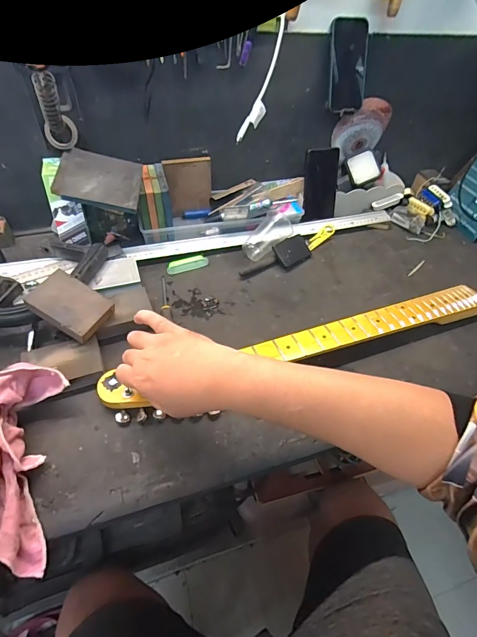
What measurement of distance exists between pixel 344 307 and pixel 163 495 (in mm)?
414

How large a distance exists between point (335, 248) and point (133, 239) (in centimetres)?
42.3

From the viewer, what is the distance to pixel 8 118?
58.9 centimetres

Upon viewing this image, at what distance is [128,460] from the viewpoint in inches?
16.95

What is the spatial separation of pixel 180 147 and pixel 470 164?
0.649 m

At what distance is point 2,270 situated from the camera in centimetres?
61.7

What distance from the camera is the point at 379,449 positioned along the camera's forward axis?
0.313 m

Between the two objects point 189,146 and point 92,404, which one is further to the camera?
point 189,146

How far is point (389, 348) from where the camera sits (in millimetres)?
561

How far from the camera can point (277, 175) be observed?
0.798m

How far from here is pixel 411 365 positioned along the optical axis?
1.803 feet

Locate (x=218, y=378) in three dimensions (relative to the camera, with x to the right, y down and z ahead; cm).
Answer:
(-2.1, 6.1, 35.8)

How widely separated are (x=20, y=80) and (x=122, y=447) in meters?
0.586

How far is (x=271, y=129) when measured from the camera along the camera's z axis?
72.7 cm

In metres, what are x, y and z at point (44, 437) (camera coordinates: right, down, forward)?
(-0.244, 0.149, 0.442)

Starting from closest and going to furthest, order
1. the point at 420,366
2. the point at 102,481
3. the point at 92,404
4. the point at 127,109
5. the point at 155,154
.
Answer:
1. the point at 102,481
2. the point at 92,404
3. the point at 420,366
4. the point at 127,109
5. the point at 155,154

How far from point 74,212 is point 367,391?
1.936ft

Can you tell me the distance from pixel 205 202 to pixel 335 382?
0.572 metres

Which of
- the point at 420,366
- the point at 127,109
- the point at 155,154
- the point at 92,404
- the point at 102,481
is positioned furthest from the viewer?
the point at 155,154

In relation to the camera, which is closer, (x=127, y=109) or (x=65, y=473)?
(x=65, y=473)

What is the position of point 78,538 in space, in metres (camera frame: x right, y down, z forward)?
(-0.311, 0.428, 0.683)

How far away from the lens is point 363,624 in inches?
18.80

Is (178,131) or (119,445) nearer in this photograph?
(119,445)
